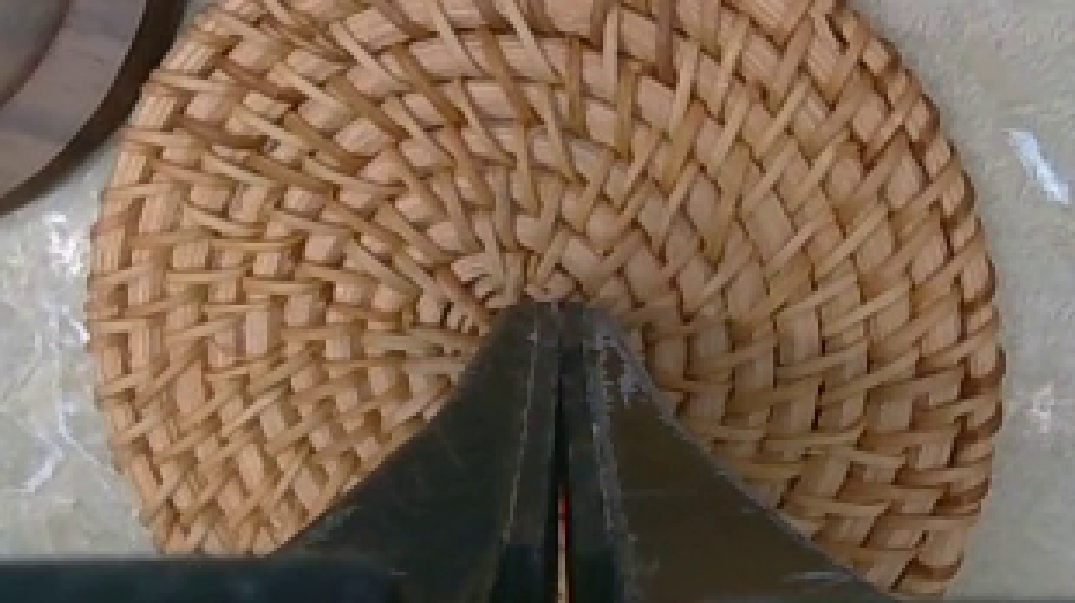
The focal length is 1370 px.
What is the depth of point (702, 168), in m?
0.145
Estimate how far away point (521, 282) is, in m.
0.152
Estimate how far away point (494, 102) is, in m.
0.149
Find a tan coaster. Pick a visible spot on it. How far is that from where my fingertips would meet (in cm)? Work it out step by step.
Where the fingertips would meet: pixel (562, 338), depth ≈ 14.9 cm
Tan coaster: pixel (483, 98), depth ≈ 14.9 cm
Forward = object depth − fingertip depth = 14.9 − 14.9 = 0.0 cm
Right of the fingertips ≈ -0.9 cm
Down from the fingertips ≈ -2.6 cm
Straight-line distance = √(forward² + right² + down²) = √(0.0² + (-0.9)² + (-2.6)²) = 2.8 cm
